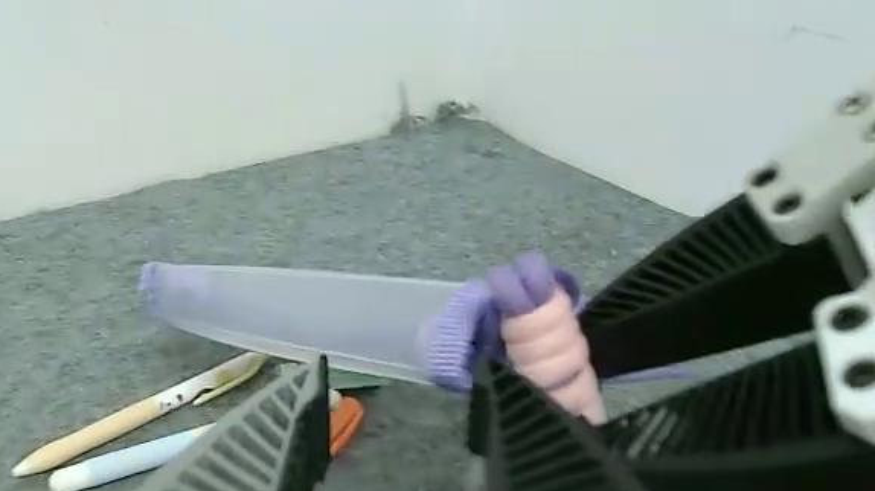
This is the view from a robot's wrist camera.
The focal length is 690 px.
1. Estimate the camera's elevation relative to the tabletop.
26.2 cm
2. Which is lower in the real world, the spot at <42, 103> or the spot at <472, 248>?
the spot at <472, 248>
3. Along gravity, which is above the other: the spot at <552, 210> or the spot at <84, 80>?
the spot at <84, 80>
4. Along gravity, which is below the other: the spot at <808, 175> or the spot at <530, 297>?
the spot at <530, 297>
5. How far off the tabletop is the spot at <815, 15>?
19.7 cm
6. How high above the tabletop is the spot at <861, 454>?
19.8 cm
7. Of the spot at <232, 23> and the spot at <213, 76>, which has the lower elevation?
the spot at <213, 76>
